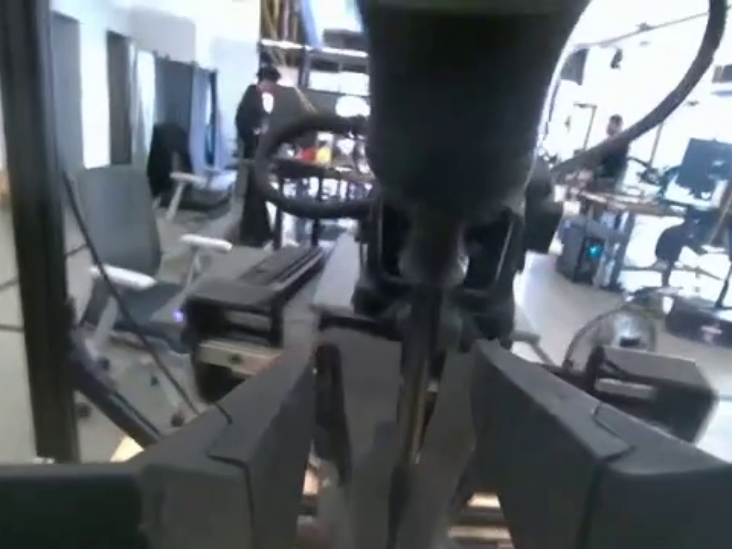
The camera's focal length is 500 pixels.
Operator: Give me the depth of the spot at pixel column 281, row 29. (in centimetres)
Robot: 454.0 cm.
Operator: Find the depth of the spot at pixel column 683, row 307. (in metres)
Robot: 3.972 m.
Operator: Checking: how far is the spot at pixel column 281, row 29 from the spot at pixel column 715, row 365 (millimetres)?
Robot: 4439 mm.
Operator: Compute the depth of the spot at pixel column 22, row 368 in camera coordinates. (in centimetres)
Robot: 236.3 cm.
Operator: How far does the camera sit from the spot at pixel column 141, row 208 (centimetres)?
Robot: 222.3 cm.
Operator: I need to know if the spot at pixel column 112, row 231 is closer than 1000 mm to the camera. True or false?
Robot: False.
